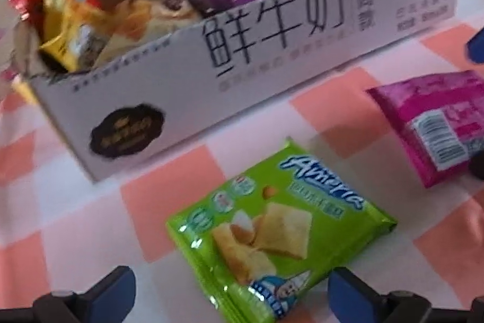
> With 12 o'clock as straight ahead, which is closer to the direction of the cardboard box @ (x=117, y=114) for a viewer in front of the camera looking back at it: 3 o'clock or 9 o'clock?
3 o'clock
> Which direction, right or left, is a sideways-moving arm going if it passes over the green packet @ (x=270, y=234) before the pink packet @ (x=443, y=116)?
right
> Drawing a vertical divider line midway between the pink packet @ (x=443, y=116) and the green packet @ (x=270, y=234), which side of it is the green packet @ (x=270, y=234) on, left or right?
left
